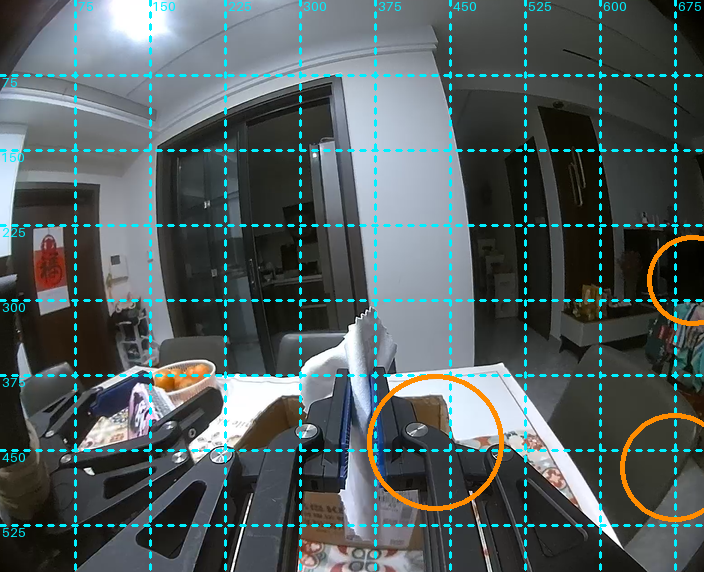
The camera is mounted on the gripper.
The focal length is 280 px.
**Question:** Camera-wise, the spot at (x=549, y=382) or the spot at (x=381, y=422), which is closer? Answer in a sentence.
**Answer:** The spot at (x=381, y=422) is in front.

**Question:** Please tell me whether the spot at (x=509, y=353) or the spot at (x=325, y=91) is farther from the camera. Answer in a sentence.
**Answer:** It would be the spot at (x=509, y=353).

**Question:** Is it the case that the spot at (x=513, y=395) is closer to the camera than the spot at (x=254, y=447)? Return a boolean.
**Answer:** False

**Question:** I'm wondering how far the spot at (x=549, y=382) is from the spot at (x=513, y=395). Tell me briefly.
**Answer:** Approximately 1.60 m.

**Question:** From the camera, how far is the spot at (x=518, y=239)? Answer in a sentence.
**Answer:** The depth is 3.00 m.

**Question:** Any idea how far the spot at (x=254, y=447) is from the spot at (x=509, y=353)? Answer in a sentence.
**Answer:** The distance is about 2.54 m.

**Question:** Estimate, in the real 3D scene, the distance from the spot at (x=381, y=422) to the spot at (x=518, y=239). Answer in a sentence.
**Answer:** It's about 3.63 m.

